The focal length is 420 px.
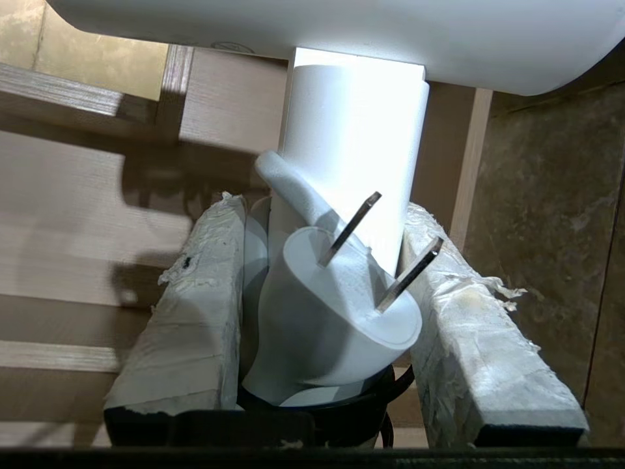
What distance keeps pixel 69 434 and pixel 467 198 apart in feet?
1.176

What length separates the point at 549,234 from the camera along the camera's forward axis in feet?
1.428

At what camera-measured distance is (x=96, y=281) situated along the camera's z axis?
39.0 centimetres

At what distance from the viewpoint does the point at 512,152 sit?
49.5 centimetres

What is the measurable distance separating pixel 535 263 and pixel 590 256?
0.056m

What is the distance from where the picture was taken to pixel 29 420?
22.3 cm

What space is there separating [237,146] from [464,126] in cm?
22.2

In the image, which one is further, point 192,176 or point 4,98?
point 192,176

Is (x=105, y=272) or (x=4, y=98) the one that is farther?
(x=105, y=272)

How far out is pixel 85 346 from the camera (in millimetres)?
295

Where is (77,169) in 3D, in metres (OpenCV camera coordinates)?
(-0.220, -0.061, 0.376)

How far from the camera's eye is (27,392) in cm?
24.8

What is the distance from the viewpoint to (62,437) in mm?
224

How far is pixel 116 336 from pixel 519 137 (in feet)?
1.526

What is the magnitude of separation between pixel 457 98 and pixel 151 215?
321 mm

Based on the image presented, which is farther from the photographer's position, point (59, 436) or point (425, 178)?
point (425, 178)

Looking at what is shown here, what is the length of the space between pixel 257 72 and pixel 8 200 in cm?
26.8

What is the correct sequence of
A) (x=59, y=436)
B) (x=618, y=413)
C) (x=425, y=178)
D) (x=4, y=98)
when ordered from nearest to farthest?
(x=59, y=436), (x=4, y=98), (x=618, y=413), (x=425, y=178)

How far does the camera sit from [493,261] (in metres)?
0.496

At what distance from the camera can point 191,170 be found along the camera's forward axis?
16.35 inches

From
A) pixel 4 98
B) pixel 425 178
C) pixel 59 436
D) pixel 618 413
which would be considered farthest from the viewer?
pixel 425 178

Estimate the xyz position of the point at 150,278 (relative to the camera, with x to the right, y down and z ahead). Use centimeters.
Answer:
(-16.2, 4.4, 40.7)

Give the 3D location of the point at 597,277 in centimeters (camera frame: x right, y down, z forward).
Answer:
(25.2, 3.8, 38.5)
